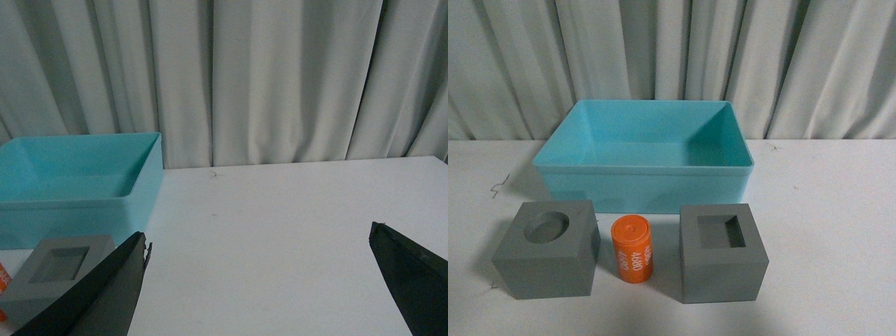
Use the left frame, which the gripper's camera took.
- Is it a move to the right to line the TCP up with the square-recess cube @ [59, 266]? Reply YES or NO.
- NO
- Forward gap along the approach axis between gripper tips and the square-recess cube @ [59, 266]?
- Approximately 164mm.
